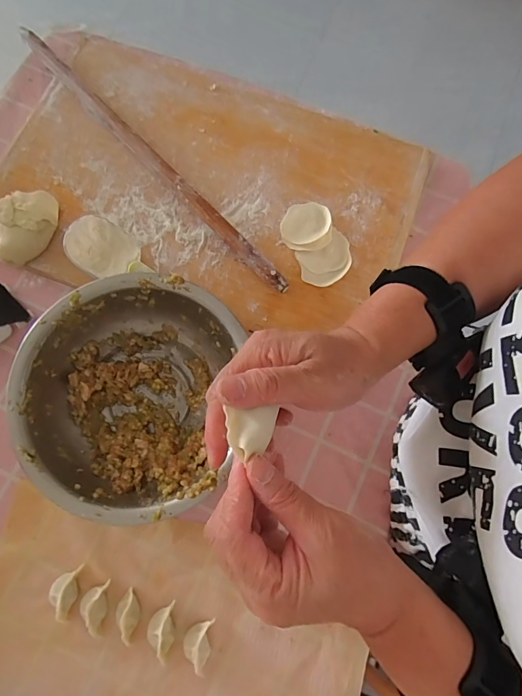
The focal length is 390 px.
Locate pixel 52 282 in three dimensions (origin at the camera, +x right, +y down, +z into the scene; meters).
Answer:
(-0.301, -0.094, 0.557)

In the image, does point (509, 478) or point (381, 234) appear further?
point (381, 234)

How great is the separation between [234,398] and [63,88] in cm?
63.9

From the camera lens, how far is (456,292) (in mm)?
286

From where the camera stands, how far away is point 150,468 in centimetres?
47.6

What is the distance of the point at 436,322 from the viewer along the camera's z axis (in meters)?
0.28

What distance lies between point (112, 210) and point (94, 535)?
438 millimetres

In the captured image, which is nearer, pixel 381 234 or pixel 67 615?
pixel 67 615

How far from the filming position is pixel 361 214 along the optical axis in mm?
586

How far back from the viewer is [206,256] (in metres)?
0.55

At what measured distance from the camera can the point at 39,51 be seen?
1.971 feet

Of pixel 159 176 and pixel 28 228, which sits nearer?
pixel 28 228

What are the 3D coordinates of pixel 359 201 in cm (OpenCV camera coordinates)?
(14.4, -21.7, 59.1)

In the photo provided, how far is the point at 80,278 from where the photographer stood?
1.744ft

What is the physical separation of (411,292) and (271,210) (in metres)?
0.35

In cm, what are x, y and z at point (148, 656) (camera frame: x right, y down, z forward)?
(-13.2, 36.2, 45.0)

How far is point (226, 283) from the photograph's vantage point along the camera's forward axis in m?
0.55

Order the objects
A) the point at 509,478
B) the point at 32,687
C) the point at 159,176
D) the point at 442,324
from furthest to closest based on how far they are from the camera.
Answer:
the point at 159,176
the point at 32,687
the point at 442,324
the point at 509,478

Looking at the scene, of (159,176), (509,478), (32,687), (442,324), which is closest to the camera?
(509,478)

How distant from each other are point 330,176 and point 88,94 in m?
0.38

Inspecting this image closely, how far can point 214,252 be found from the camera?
0.55m

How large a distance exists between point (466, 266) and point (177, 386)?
14.62 inches

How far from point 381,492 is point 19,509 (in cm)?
46.9
